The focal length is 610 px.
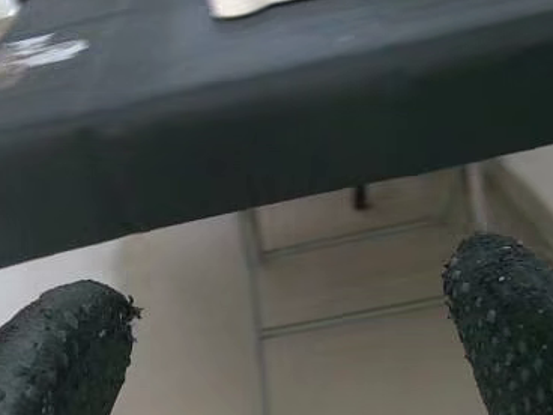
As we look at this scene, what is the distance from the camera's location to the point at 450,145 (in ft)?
1.51

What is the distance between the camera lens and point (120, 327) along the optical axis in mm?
96

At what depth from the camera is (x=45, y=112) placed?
0.45m

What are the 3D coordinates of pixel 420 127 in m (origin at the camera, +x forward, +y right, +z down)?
(0.454, 0.104, -0.058)

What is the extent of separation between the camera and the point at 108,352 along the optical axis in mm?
90

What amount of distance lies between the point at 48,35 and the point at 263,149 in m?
0.31

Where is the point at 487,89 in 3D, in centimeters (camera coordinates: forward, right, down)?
(44.4, 14.9, -8.3)

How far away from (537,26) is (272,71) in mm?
184

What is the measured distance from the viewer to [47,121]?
0.44 metres

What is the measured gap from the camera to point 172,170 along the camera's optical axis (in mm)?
458

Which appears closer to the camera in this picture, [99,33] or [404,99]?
[404,99]

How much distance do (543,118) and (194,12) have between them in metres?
0.33

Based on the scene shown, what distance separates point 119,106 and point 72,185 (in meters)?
0.07

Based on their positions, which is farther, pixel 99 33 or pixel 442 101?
pixel 99 33

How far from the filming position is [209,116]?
443 millimetres

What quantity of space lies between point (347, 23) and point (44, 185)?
26.4cm

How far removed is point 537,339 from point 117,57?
0.50m

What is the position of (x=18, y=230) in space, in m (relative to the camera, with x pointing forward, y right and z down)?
(0.467, -0.201, 0.018)

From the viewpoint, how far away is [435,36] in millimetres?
436

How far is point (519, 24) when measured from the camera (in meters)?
0.43

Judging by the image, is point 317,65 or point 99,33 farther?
point 99,33
